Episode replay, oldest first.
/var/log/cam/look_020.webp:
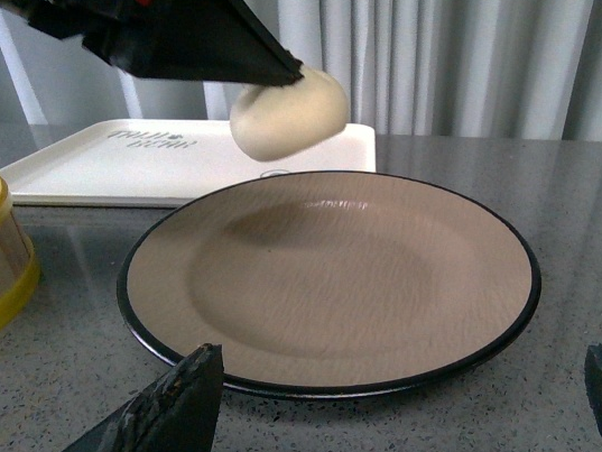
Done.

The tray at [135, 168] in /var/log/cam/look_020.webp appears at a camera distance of 49.5 centimeters.
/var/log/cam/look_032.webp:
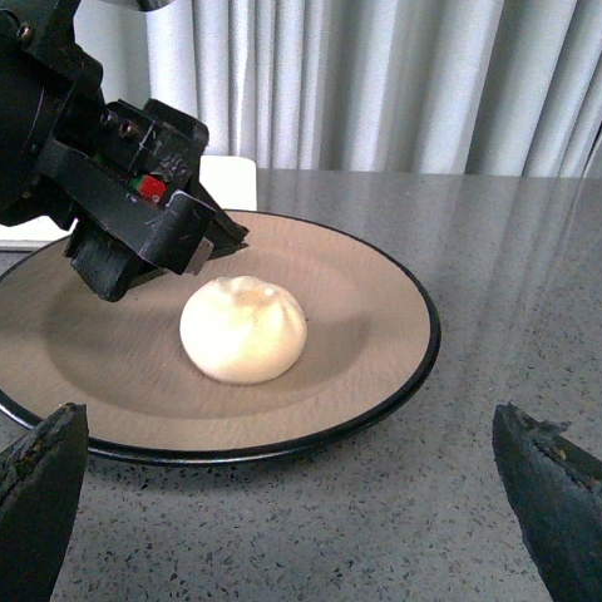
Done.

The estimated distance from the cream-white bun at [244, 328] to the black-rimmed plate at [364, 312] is 8.2 centimeters.
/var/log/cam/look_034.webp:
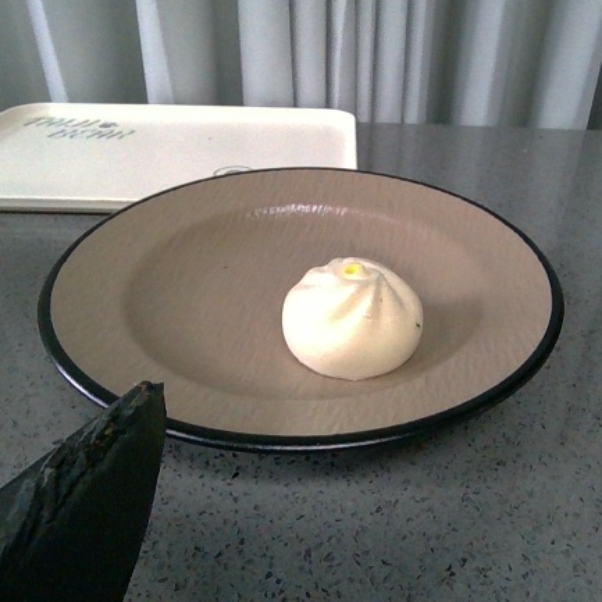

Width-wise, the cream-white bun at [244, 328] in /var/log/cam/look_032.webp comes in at 5.8 centimeters.
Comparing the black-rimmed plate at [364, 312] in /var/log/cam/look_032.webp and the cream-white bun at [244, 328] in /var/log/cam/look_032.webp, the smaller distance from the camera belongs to the cream-white bun.
